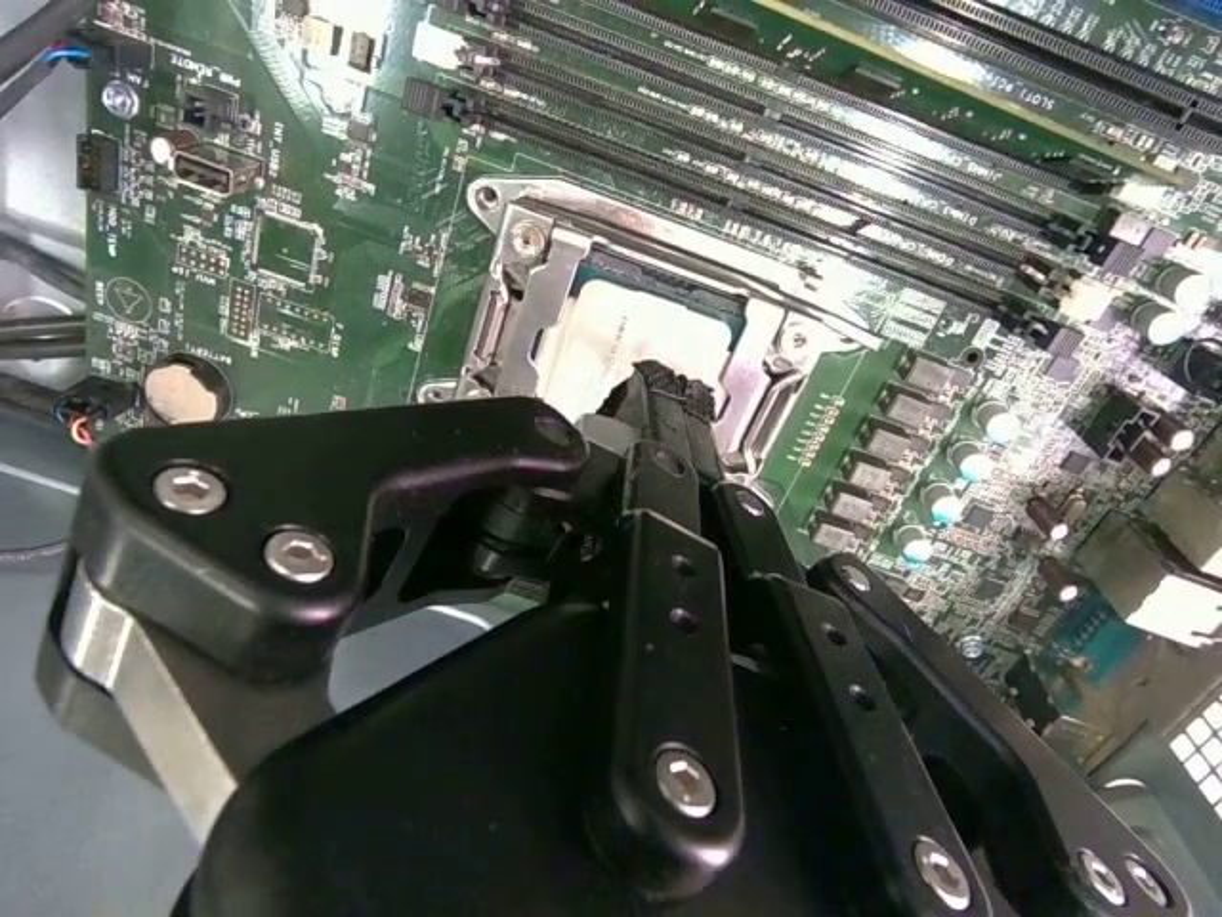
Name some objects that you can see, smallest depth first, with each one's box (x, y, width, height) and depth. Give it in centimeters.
black memory slot: [852, 0, 370, 151]; 15.1 cm
cylindrical capacitor: [149, 128, 51, 38]; 16.8 cm
cylindrical capacitor: [1151, 262, 61, 51]; 16.9 cm
black memory slot: [517, 13, 535, 222]; 17.0 cm
cylindrical capacitor: [1128, 300, 69, 46]; 17.3 cm
black memory slot: [502, 53, 521, 224]; 17.5 cm
green motherboard: [80, 0, 1142, 678]; 17.8 cm
black memory slot: [483, 96, 519, 215]; 17.9 cm
cylindrical capacitor: [1151, 415, 44, 38]; 18.4 cm
cylindrical capacitor: [972, 399, 48, 46]; 18.8 cm
cylindrical capacitor: [1128, 437, 44, 41]; 18.9 cm
cylindrical capacitor: [947, 439, 48, 44]; 19.3 cm
cylindrical capacitor: [922, 481, 40, 44]; 20.0 cm
cylindrical capacitor: [1025, 497, 44, 44]; 20.2 cm
cylindrical capacitor: [894, 525, 40, 40]; 20.7 cm
cylindrical capacitor: [1037, 556, 44, 48]; 20.7 cm
black cable: [0, 229, 86, 73]; 21.1 cm
black cable: [0, 340, 86, 19]; 21.7 cm

